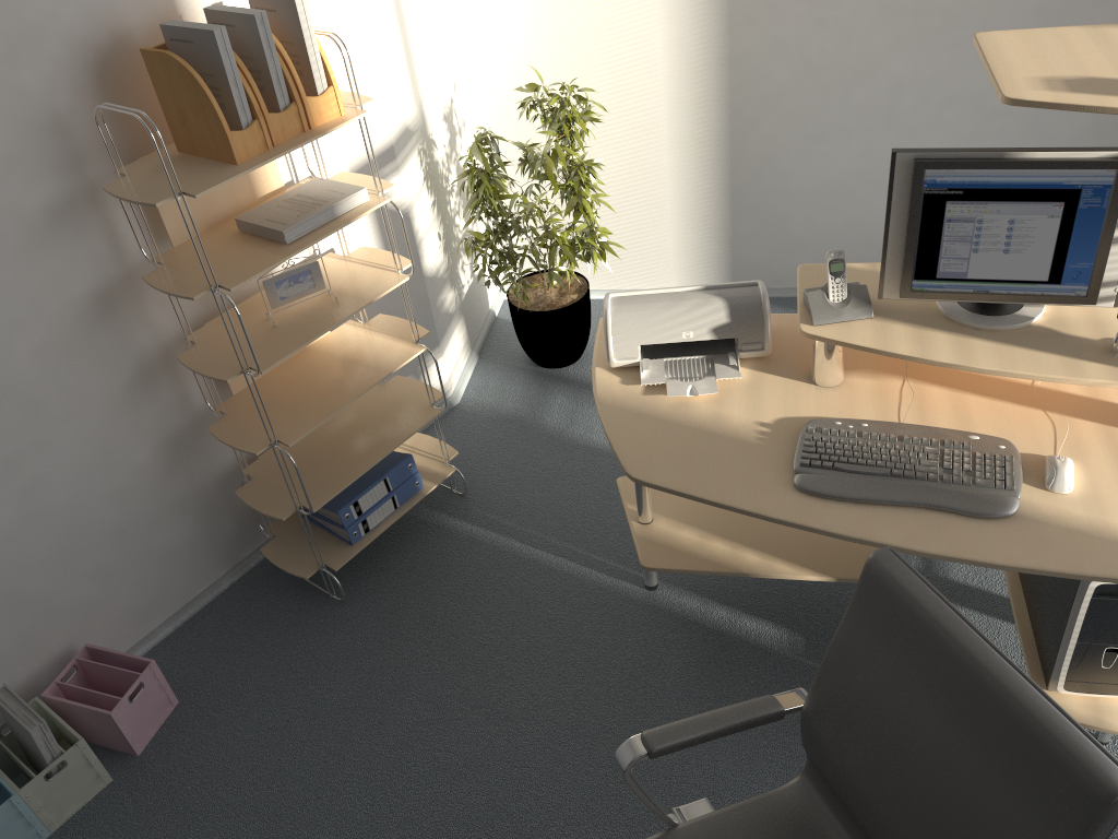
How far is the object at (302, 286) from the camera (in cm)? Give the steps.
Edges: (262, 296), (328, 273)
Physical span ~ 19.6 cm
Apparent span = sqrt((328 - 262)**2 + (296 - 273)**2) = 70 px
Focal length ~ 970 px
Depth = focal length * physical span / apparent span = 970 * 19.6 / 70 = 271.6 cm
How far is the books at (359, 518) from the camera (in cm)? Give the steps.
Edges: (313, 521), (421, 477)
Physical span ~ 38.5 cm
Apparent span = sqrt((421 - 313)**2 + (521 - 477)**2) = 117 px
Depth = focal length * physical span / apparent span = 970 * 38.5 / 117 = 319.2 cm
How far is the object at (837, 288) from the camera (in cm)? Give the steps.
Edges: (838, 250), (838, 323)
Physical span ~ 17.8 cm
Apparent span = 323 - 250 = 73 px
Depth = focal length * physical span / apparent span = 970 * 17.8 / 73 = 236.5 cm
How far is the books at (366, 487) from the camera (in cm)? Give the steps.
Edges: (322, 523), (410, 454)
Physical span ~ 36.8 cm
Apparent span = sqrt((410 - 322)**2 + (523 - 454)**2) = 112 px
Depth = focal length * physical span / apparent span = 970 * 36.8 / 112 = 318.7 cm
